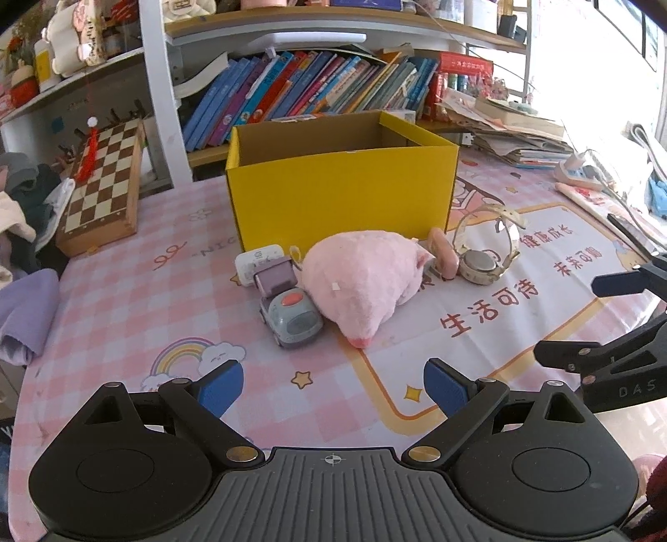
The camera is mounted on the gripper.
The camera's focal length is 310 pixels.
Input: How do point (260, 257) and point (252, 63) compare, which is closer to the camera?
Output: point (260, 257)
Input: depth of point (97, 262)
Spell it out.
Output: thirty-six centimetres
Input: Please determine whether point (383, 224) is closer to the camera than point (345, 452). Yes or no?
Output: no
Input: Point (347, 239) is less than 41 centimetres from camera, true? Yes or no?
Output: yes
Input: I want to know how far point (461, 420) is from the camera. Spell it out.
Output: seven centimetres
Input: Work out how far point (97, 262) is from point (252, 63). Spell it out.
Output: forty-nine centimetres
